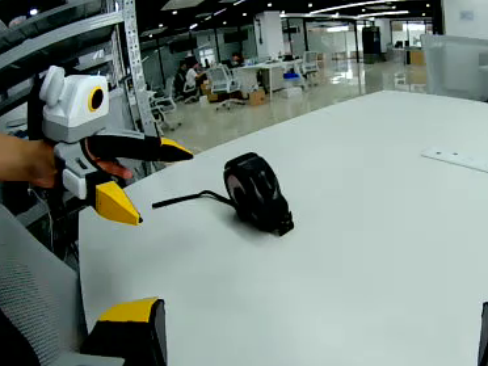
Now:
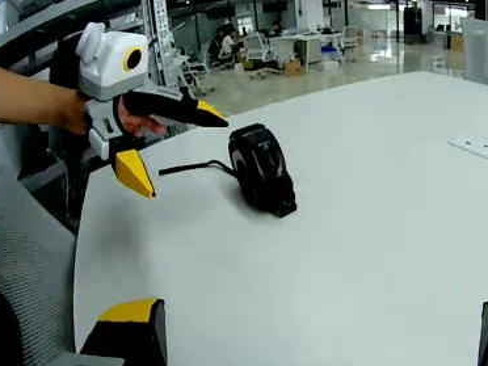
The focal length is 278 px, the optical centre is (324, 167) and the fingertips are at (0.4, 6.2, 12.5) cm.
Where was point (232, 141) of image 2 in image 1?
[228, 170]
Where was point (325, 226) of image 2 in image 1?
[320, 242]
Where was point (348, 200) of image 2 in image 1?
[338, 215]
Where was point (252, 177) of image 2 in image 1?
[251, 202]
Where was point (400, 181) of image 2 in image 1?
[383, 193]
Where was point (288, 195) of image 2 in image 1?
[284, 215]
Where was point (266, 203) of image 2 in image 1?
[266, 224]
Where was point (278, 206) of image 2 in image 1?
[277, 226]
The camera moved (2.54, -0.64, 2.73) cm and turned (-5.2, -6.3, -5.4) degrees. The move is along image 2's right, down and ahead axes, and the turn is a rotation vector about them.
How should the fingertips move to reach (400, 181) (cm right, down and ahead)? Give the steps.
Match in image 1: (383, 193)
Lens distortion: too large to triangulate
Estimated depth ≈ 34.2 cm
Right of the camera ≈ 9.6 cm
Down from the camera ≈ 1.8 cm
From the fingertips = (right, down, depth) - fingertips = (9.6, 1.8, 34.2) - (0.4, 6.2, 12.5) = (9.2, -4.4, 21.7) cm
Between the fingers? no
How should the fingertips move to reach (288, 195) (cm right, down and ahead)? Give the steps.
Match in image 1: (284, 215)
Lens distortion: small
Without the rotation = (284, 215) rotated by (5.2, 6.3, 5.4) degrees = (312, 187)
Parallax in x = 312 - 288 = 24 px
Pixels from centre = 312 - 324 = -12 px
Depth = (focal length · move right - pixels from centre · move ahead) / parallax = (278 · 2.54 - (-12) · 2.73) / 24 = (706.12 - (-32.76)) / 24 = 738.88 / 24 = 30.8 cm
Right of the camera = (x - centre x) · depth / focal length = (288 - 324) · 30.8 / 278 = -4.0 cm
Down from the camera = (y - centre y) · depth / focal length = (195 - 167) · 30.8 / 278 = 3.1 cm
From the fingertips = (right, down, depth) - fingertips = (-4.0, 3.1, 30.8) - (0.4, 6.2, 12.5) = (-4.4, -3.1, 18.3) cm
Between the fingers? no
